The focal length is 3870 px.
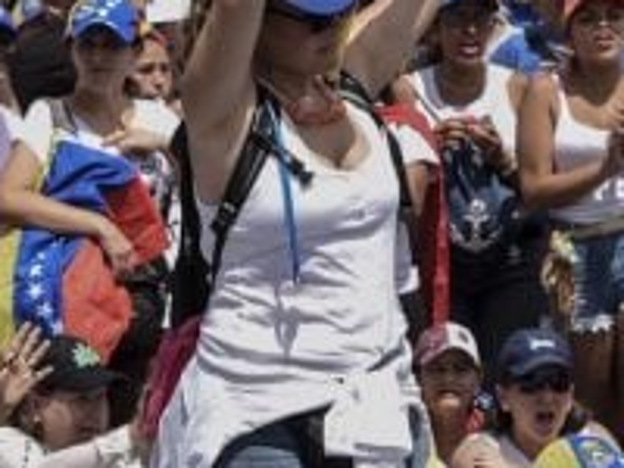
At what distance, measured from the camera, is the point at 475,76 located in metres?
11.1

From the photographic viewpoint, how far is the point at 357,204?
6.43 metres

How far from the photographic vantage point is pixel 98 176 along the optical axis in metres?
10.5

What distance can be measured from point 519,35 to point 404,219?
18.8 feet

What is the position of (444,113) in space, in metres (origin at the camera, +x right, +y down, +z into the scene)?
(0.38, -0.34, 11.04)

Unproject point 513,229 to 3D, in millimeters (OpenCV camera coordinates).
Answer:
(566, -13, 10878)

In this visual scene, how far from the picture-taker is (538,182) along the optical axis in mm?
10737

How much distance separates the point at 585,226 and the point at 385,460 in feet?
14.8

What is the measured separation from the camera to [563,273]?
35.6 ft

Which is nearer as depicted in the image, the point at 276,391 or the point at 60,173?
the point at 276,391

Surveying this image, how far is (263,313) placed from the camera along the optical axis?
642cm

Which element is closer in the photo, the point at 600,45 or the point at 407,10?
the point at 407,10

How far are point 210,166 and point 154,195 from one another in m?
4.74

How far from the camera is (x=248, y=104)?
249 inches

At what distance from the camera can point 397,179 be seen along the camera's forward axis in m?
6.55

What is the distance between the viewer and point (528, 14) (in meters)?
13.8

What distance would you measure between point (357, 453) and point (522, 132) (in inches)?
178

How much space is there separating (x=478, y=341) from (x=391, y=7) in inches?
165

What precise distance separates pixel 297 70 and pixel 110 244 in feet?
13.3

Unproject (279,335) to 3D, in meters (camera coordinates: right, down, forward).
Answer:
(-0.05, 0.17, 6.41)

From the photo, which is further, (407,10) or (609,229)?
(609,229)
